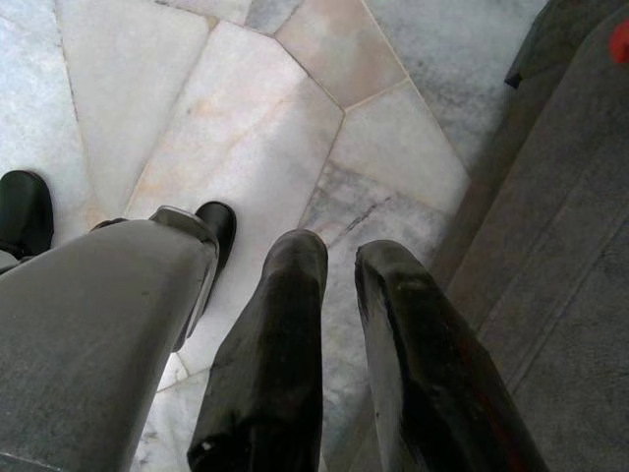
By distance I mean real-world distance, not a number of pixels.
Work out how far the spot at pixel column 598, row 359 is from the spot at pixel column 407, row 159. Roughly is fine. approx. 44 cm
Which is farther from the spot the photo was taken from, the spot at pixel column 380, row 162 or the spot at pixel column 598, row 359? the spot at pixel column 380, row 162
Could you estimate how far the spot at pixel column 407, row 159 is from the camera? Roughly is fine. approx. 65 cm
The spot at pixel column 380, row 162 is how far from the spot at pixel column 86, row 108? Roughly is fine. approx. 46 cm
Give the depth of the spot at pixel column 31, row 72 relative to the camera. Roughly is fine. approx. 57 cm
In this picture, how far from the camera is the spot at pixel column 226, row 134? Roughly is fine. approx. 61 cm
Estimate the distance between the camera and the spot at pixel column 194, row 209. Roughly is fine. approx. 61 cm
